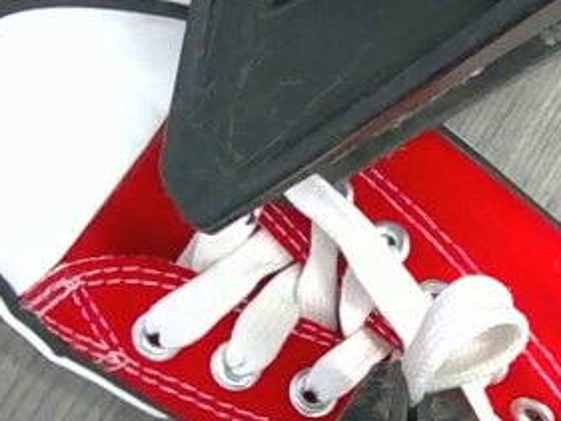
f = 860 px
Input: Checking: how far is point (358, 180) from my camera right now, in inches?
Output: about 7.0 inches
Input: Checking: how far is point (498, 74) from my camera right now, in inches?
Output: about 6.3 inches
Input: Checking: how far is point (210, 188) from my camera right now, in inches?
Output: about 5.5 inches
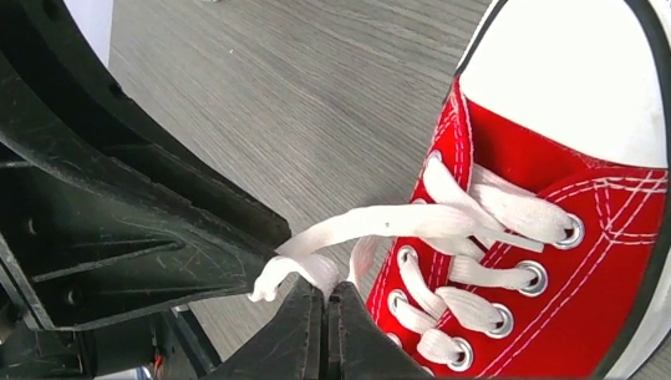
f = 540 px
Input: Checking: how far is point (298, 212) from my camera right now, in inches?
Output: about 12.4 inches
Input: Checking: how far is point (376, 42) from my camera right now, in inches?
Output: about 10.1 inches
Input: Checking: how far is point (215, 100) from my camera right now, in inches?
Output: about 15.4 inches
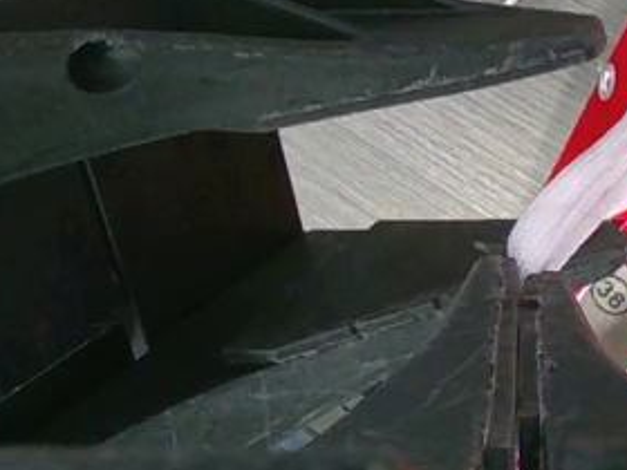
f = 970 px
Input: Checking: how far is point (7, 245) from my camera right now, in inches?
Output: about 6.7 inches
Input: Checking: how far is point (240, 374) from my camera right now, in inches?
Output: about 6.6 inches
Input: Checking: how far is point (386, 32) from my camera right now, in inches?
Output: about 6.4 inches
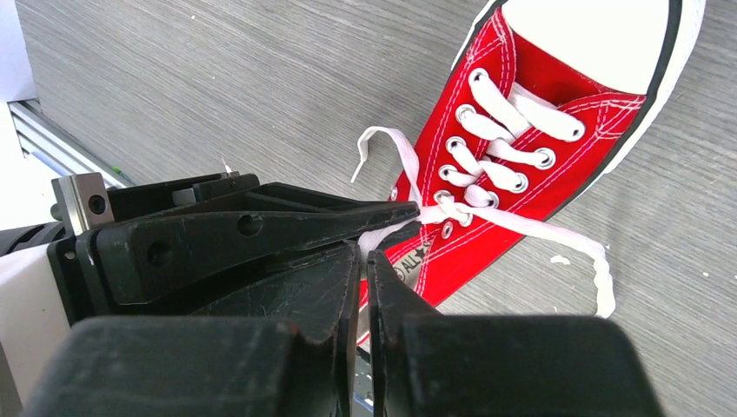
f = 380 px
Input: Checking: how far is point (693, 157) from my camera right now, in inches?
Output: about 6.9 inches
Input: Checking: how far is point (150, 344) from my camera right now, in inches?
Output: about 1.3 inches
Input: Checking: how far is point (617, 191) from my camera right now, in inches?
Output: about 7.8 inches
